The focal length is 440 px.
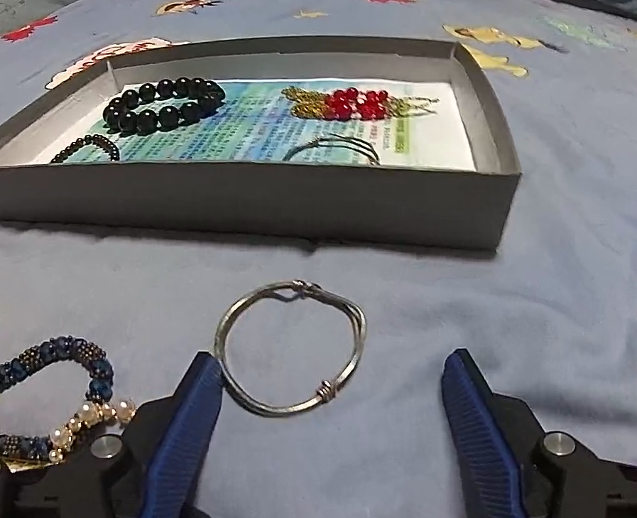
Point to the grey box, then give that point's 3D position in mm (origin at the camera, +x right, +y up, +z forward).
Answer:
(228, 200), at (-35, 23, 167)

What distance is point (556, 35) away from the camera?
0.503 metres

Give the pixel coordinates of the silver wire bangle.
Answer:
(292, 349)

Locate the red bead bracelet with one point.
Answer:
(354, 104)

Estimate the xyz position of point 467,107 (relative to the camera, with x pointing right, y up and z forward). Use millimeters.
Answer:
(91, 92, 244)

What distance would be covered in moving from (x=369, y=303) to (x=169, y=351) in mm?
67

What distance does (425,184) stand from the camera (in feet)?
0.491

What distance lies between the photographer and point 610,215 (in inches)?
7.08

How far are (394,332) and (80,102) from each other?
31.1 centimetres

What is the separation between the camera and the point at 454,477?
0.095 meters

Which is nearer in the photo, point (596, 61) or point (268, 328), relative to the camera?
point (268, 328)

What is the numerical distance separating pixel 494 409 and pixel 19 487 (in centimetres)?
9.9

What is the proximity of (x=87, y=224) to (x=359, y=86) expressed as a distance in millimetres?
208

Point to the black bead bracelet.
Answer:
[164, 107]

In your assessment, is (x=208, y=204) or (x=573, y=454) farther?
(x=208, y=204)

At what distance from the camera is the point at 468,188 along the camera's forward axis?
14.8 cm

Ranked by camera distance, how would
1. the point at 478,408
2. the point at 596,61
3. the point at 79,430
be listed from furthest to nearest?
the point at 596,61, the point at 79,430, the point at 478,408

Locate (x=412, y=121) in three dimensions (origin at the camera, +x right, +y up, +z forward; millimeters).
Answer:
(57, 84, 253)

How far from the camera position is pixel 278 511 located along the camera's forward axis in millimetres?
92

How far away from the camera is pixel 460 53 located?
0.270 m

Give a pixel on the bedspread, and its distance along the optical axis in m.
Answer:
(581, 327), 0.125 m

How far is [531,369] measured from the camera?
4.49 inches
